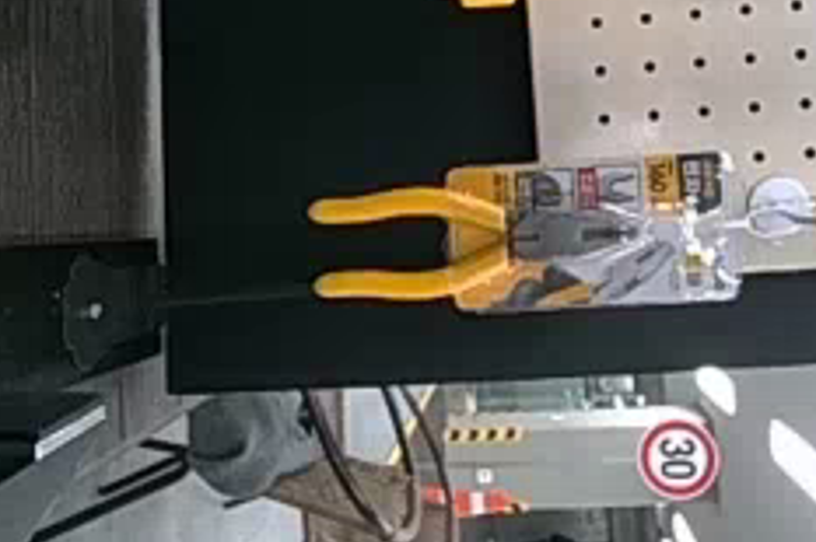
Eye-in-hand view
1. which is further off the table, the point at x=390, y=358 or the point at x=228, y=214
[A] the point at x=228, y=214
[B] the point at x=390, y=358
[B] the point at x=390, y=358
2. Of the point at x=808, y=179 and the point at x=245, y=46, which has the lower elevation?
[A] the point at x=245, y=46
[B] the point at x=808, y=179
[A] the point at x=245, y=46
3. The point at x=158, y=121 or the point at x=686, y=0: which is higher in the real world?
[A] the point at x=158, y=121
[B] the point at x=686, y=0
[B] the point at x=686, y=0
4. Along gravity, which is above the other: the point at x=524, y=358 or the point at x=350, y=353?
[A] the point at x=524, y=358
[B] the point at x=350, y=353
[A] the point at x=524, y=358
